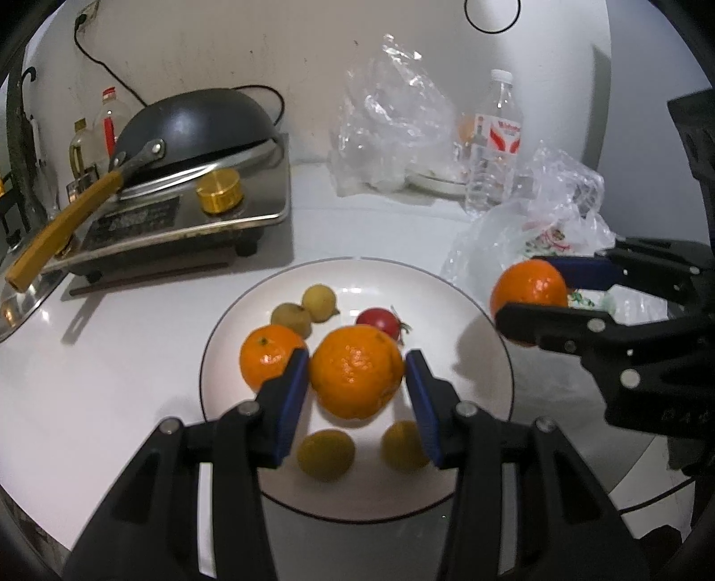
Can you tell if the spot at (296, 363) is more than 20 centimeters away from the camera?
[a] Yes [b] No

[b] No

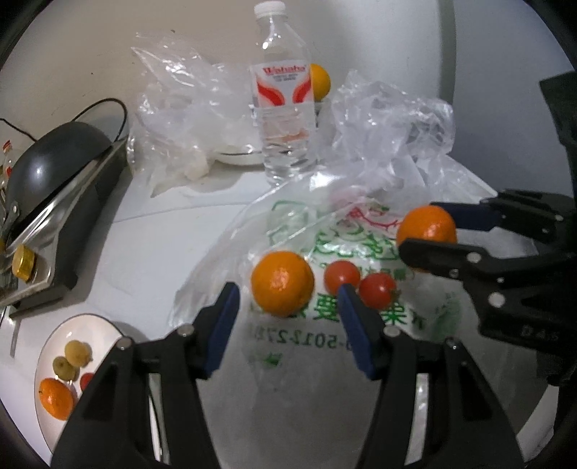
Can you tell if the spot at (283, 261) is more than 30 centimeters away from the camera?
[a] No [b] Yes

[a] No

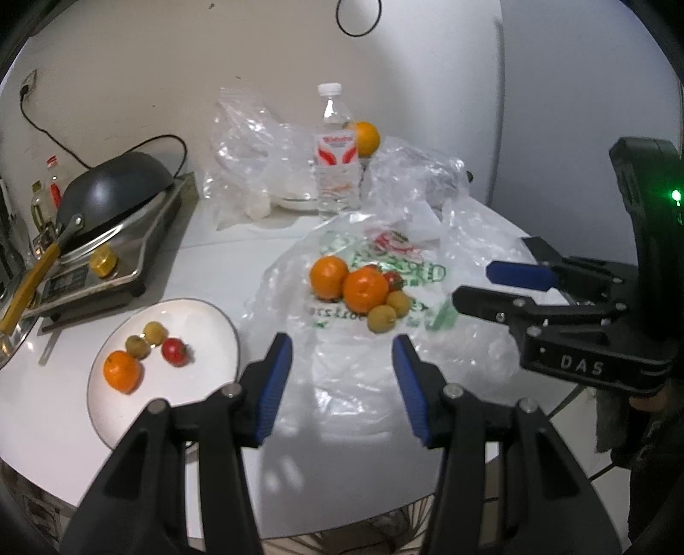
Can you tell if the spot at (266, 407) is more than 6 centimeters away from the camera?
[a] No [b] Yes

[b] Yes

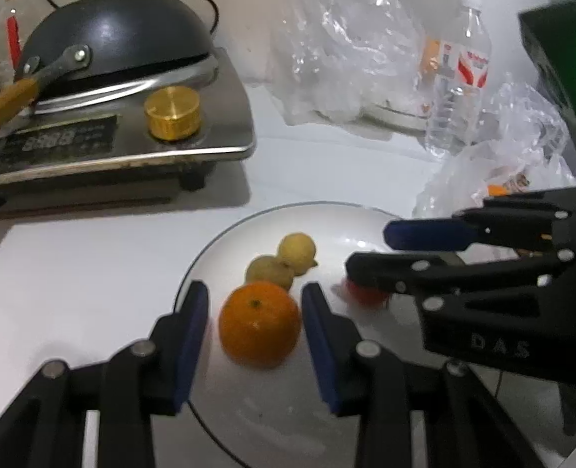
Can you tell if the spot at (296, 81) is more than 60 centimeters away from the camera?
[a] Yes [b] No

[b] No

